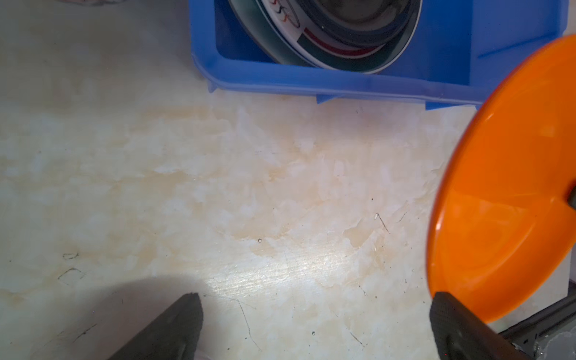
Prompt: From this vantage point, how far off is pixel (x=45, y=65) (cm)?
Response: 19

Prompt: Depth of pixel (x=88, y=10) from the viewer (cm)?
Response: 19

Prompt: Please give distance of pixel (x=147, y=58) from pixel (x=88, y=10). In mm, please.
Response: 44

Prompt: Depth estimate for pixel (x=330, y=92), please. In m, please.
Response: 0.16

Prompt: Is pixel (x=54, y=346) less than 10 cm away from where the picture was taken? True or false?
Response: False

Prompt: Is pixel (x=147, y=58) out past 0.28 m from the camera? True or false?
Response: False

